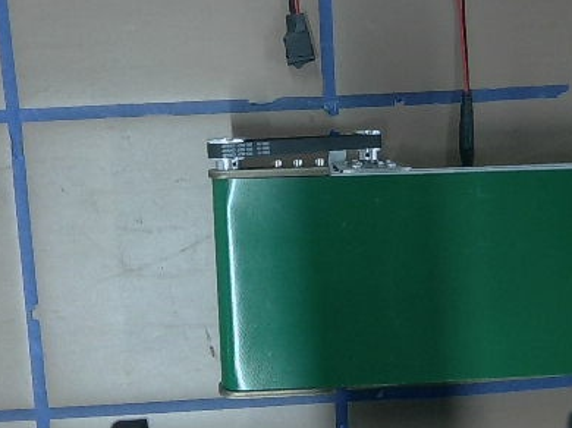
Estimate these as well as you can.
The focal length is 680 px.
Camera-to-pixel 214,393 range in centimetres? Tell me briefly. Approximately 55.8cm.
depth from camera for pixel 204,141
I need it in centimetres. Answer in a sentence. It's 52.1cm away.
Where along the depth axis is pixel 496,30, counting from the camera in centimetres? Tell me briefly. Maybe 51.0cm.
